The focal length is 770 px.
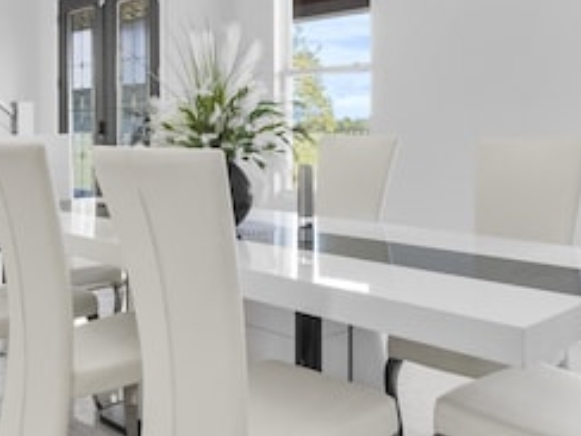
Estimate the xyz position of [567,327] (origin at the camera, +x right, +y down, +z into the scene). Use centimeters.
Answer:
(51, 20, 146)

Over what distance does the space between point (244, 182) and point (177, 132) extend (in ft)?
1.06

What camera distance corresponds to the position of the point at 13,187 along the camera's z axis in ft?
6.43

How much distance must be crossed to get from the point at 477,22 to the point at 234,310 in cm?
320

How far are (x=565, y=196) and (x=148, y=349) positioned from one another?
162cm

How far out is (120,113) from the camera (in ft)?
22.1

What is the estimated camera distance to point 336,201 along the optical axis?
10.7 feet

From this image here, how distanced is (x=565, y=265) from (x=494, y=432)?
519 mm

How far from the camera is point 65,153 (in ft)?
16.2

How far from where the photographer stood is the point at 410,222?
14.8 ft

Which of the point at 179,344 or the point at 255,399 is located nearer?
the point at 179,344

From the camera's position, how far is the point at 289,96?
17.4 ft

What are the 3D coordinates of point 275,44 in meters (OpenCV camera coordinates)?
(-0.11, -1.23, 5.29)

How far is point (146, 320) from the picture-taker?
5.03 feet

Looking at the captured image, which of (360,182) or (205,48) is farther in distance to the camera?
(360,182)

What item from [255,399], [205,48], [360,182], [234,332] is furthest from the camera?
[360,182]

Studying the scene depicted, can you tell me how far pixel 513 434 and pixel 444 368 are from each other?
68 cm

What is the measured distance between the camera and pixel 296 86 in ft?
17.4

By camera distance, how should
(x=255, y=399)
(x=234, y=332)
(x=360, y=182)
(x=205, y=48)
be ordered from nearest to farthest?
1. (x=234, y=332)
2. (x=255, y=399)
3. (x=205, y=48)
4. (x=360, y=182)

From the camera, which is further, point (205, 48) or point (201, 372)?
point (205, 48)

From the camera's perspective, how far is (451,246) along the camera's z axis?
229 cm

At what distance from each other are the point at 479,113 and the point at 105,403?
2.46 metres

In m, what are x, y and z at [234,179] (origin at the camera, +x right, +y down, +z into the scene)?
(-0.19, -0.13, 2.59)
